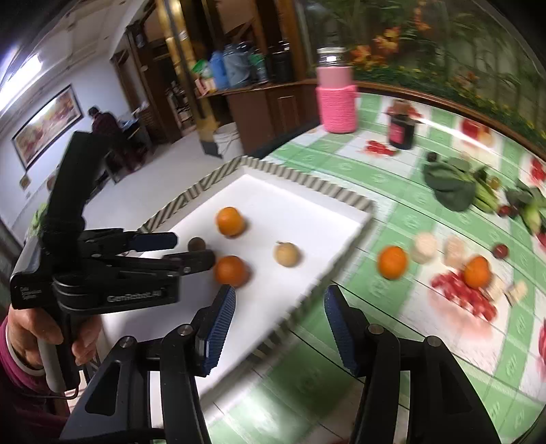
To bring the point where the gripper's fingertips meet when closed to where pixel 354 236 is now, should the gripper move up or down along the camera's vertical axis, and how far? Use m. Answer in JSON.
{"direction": "up", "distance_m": 0.035}

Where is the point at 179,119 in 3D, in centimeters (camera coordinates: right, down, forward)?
(-205.8, -239.1, 352.0)

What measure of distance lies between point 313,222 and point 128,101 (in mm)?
4959

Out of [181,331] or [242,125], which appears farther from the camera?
[242,125]

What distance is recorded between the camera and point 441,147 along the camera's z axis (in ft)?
1.027

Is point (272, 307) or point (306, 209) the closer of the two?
point (272, 307)

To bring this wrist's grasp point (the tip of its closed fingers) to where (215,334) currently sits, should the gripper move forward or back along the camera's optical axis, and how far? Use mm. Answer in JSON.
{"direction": "back", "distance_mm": 50}

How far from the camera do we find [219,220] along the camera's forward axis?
22.9cm

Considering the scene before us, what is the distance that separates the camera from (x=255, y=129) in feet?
4.789

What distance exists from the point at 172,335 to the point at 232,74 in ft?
5.336

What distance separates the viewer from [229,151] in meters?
1.788

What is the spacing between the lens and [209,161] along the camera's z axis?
7.018 ft

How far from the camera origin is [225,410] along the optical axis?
0.399 feet

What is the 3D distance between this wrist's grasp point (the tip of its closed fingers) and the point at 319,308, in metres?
0.062

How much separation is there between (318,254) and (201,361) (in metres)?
0.160

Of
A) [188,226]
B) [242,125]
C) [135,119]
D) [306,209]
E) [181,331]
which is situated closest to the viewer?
[181,331]

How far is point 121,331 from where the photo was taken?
177mm

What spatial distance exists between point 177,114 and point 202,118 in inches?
94.99

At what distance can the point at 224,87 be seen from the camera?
131.9cm

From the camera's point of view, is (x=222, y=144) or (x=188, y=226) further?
(x=222, y=144)

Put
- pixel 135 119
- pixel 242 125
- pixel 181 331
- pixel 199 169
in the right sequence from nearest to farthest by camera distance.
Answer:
pixel 181 331 < pixel 242 125 < pixel 199 169 < pixel 135 119

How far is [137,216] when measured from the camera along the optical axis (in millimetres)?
1746

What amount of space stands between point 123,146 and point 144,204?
1.594m

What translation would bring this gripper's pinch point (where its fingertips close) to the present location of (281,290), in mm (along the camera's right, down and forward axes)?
(2, 14, 59)

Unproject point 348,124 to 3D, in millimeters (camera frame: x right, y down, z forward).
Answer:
(144, -226, 369)

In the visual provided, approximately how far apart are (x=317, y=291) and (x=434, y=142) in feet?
1.397

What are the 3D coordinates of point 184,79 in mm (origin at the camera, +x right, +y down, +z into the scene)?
(-953, -1578, 1527)
